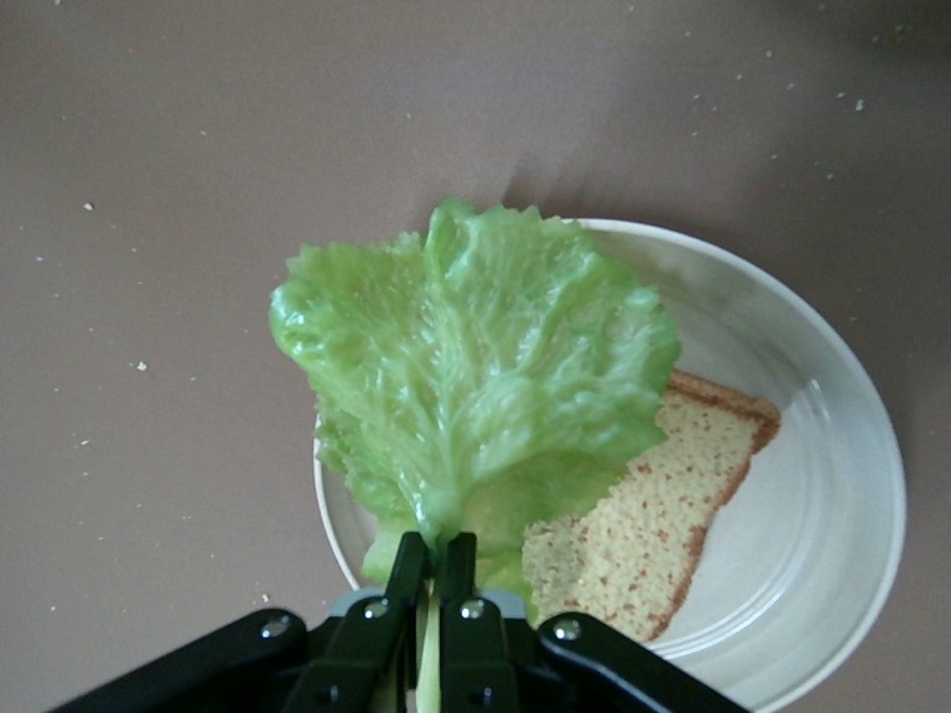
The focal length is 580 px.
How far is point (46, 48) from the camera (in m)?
0.235
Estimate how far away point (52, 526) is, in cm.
32.1
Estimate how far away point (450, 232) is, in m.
0.147
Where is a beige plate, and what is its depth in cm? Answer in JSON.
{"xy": [832, 444], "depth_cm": 17.7}
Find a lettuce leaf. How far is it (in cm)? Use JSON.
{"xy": [476, 373], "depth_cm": 14.3}
